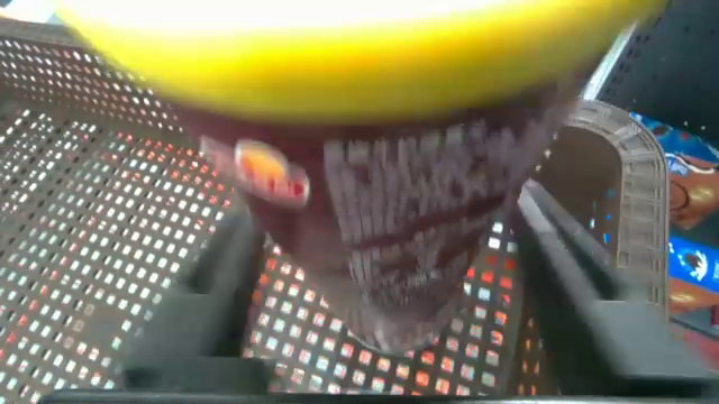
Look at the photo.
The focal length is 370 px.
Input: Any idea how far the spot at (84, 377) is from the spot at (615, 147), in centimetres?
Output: Best guess: 31.9 cm.
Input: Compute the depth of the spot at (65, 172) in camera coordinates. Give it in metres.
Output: It's roughly 0.303 m from the lens.
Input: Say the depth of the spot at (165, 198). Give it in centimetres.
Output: Approximately 28.0 cm.
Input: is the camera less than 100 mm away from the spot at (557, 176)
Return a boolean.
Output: false
